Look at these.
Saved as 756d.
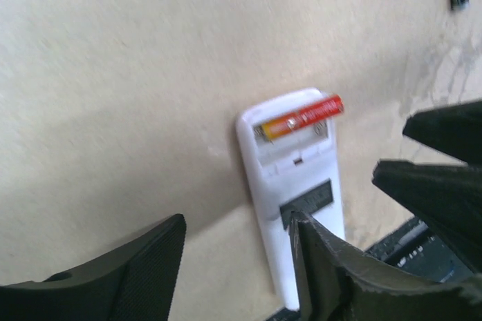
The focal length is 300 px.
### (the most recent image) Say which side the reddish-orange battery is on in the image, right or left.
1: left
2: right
2

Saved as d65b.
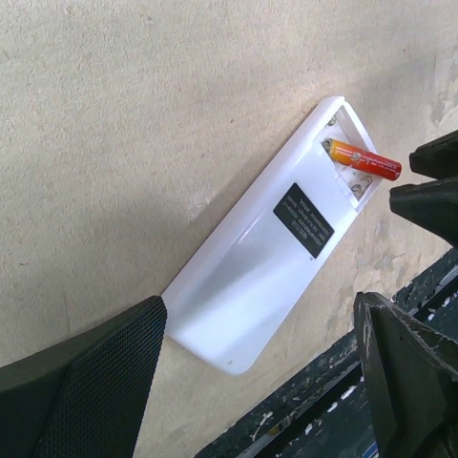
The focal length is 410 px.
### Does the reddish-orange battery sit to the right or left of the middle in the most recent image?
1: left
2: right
2

